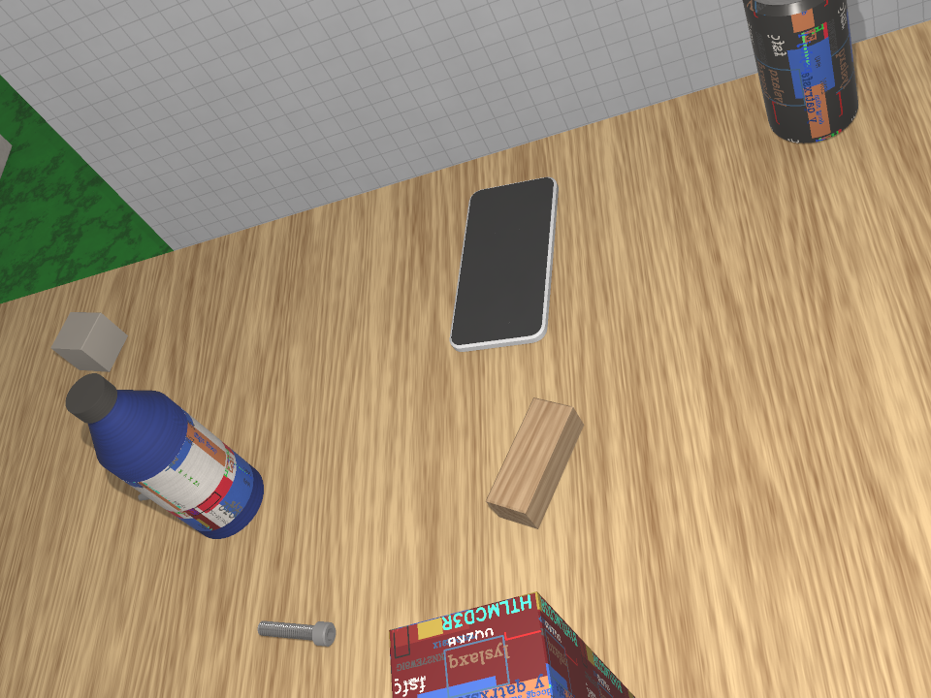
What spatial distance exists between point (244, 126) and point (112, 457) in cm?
67.9

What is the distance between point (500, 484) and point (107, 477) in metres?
0.370

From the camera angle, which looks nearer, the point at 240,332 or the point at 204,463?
the point at 204,463

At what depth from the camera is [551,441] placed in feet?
2.147

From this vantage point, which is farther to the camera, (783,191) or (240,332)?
(240,332)

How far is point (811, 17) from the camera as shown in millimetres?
644

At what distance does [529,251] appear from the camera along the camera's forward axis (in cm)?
77.8

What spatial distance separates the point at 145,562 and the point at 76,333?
23.8 centimetres

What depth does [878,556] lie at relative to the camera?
22.18 inches

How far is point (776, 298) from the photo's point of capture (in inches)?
26.78

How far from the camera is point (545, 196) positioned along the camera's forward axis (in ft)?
2.639

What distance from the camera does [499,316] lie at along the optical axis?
0.755m

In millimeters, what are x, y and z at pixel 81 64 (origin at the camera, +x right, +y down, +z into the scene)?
(-445, -330, 1165)

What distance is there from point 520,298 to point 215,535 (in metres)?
0.288

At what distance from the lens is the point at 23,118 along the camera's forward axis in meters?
2.743

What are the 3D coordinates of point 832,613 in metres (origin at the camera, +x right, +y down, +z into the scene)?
(0.203, 0.146, 0.556)

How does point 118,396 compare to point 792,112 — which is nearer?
point 118,396
